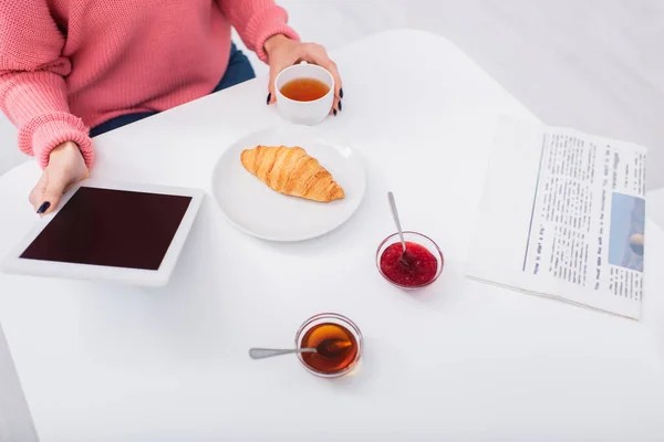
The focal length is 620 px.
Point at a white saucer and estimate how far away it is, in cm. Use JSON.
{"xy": [278, 206], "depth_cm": 97.2}
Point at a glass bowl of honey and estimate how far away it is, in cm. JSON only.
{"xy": [335, 344], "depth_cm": 83.4}
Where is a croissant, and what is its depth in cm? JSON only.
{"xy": [291, 172], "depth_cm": 95.0}
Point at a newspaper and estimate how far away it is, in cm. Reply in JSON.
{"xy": [563, 218], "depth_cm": 95.7}
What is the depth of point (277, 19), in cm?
121.8
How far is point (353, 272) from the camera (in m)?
0.898
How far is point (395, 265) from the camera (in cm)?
89.3
